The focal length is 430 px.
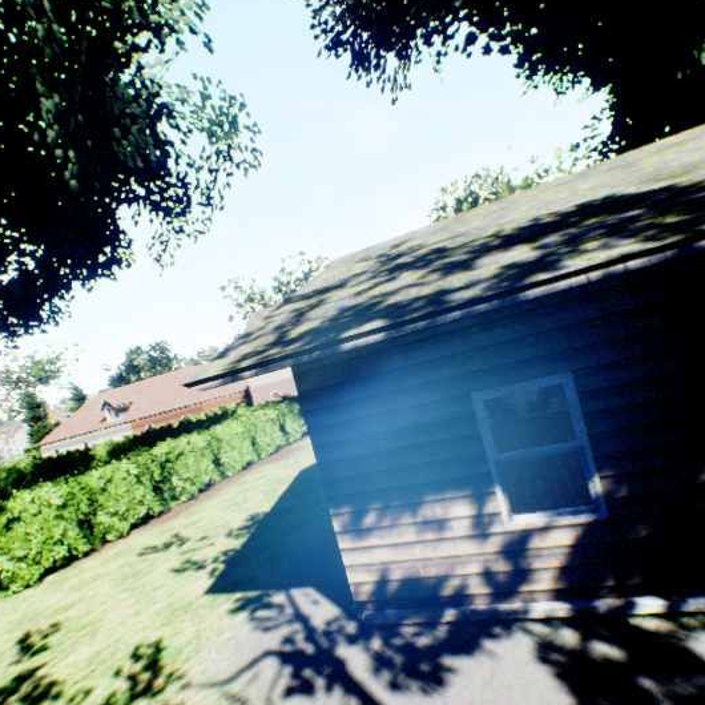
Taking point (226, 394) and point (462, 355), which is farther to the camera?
point (226, 394)

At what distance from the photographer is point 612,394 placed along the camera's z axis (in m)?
4.38

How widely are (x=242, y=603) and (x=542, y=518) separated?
497 centimetres

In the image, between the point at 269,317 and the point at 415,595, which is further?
the point at 269,317

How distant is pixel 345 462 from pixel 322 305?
2052 mm

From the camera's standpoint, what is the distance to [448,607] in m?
5.00

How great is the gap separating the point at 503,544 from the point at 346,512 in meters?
1.90

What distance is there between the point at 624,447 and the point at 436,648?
2.99 meters

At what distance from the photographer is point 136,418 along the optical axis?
151 feet

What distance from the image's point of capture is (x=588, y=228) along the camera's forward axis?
4.25 m

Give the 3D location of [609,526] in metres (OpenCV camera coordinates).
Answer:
(2.71, 1.85, 4.44)

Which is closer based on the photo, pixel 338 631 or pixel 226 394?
pixel 338 631

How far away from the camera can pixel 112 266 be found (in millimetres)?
18145

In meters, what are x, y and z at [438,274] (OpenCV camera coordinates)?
(0.94, -0.84, 4.78)

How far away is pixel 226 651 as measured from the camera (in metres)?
5.53

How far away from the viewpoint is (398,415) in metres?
5.07

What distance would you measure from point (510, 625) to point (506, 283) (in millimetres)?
3883

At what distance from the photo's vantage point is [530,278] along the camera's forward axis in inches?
135

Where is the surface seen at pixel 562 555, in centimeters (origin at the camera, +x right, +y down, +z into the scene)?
(230, 224, 460)

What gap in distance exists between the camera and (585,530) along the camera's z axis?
14.8 feet

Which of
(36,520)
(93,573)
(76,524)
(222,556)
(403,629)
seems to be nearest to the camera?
(403,629)

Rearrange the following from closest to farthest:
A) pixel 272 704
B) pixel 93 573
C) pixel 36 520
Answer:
pixel 272 704 → pixel 93 573 → pixel 36 520

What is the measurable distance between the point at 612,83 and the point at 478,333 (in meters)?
23.1
